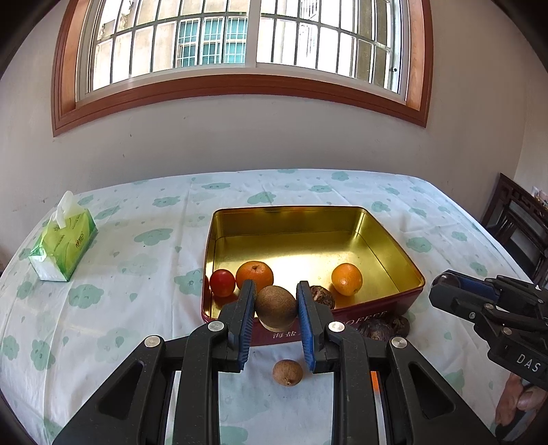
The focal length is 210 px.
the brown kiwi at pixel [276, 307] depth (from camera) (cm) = 10.6
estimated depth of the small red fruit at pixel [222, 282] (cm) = 21.4
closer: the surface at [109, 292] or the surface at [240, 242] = surface at [109, 292]
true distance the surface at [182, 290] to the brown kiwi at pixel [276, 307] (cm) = 17.0
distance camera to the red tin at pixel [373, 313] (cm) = 18.5
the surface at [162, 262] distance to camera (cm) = 26.3
